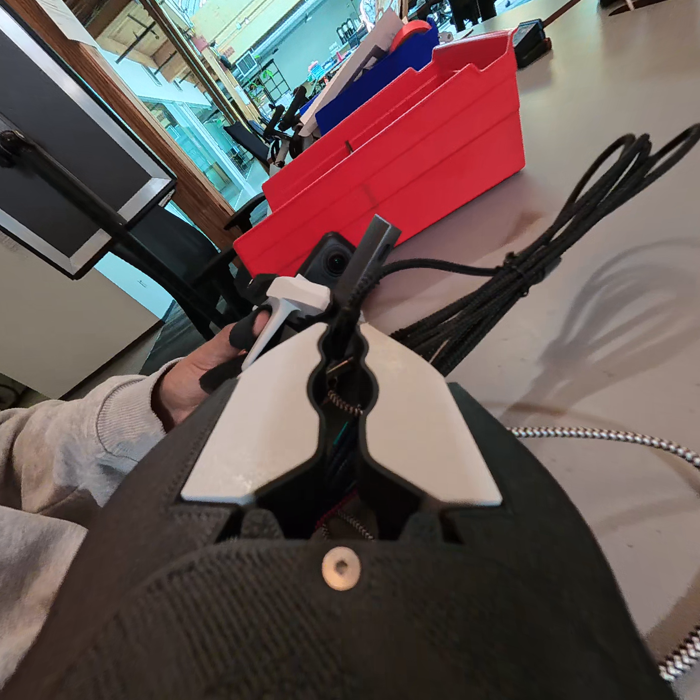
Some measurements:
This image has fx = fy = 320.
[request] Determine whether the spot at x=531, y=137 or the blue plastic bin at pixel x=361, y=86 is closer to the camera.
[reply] The spot at x=531, y=137.
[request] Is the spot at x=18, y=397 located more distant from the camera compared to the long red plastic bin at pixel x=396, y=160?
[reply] Yes.
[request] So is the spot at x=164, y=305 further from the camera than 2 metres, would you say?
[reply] Yes.
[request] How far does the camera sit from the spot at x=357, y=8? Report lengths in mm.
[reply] Approx. 4800 millimetres.
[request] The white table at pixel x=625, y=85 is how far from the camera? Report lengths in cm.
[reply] Approx. 29.9 centimetres.
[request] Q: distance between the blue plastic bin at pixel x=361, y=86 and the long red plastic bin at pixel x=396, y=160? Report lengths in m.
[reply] Approx. 0.543 metres.
